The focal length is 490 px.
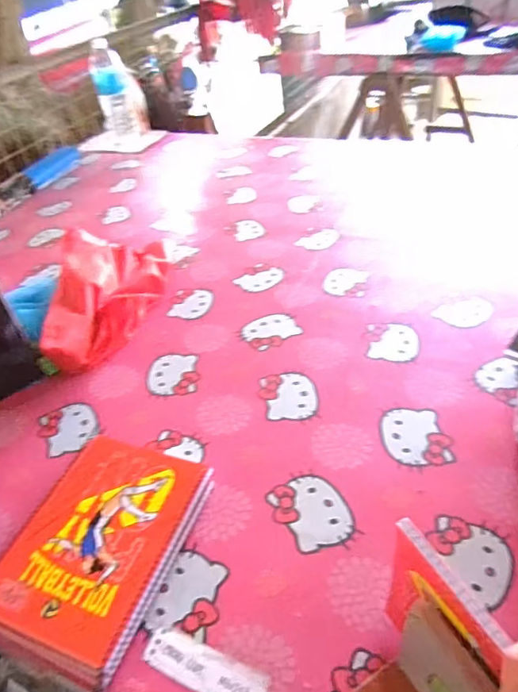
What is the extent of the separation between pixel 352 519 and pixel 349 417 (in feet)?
0.42

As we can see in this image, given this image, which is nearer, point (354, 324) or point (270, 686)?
point (270, 686)

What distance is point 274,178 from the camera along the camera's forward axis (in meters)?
1.11

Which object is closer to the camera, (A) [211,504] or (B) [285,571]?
(B) [285,571]

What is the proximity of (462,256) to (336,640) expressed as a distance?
602 millimetres

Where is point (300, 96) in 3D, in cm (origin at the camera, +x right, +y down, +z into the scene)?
(21.4, -129.6, 256.9)

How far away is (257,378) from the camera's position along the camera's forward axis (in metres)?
0.65

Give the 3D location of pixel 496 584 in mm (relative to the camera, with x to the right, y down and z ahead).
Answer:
(206, 207, 428)

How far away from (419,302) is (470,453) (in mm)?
268

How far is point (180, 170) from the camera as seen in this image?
47.96 inches

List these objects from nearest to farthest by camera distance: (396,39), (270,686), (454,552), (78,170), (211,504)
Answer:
(270,686) < (454,552) < (211,504) < (78,170) < (396,39)

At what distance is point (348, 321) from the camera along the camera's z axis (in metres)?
0.71

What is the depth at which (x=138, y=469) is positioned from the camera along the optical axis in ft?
1.74

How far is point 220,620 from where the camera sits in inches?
17.10

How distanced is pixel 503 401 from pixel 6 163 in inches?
49.34

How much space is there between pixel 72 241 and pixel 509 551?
0.78m

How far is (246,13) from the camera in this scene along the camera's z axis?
156.7 centimetres

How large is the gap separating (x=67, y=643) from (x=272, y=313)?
1.589 ft

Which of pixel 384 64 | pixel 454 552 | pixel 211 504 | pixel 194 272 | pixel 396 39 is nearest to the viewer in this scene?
pixel 454 552

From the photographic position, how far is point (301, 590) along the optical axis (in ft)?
1.46

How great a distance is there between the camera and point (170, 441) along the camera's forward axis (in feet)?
1.92

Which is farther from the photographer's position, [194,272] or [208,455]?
[194,272]

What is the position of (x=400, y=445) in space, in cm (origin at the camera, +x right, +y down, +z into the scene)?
(15.7, 11.0, 54.5)
